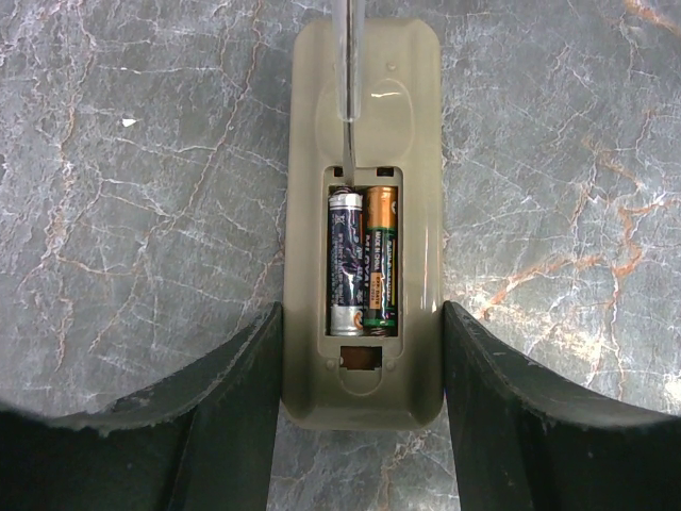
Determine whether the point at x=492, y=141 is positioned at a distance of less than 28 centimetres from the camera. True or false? true
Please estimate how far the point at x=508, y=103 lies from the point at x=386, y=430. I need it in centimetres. approx. 12.3 centimetres
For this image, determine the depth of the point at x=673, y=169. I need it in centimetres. approx. 16.5 centimetres
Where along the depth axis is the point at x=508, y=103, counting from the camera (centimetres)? approx. 16.8 centimetres
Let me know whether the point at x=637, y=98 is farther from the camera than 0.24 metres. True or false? false
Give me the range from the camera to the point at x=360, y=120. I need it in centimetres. approx. 14.0 centimetres
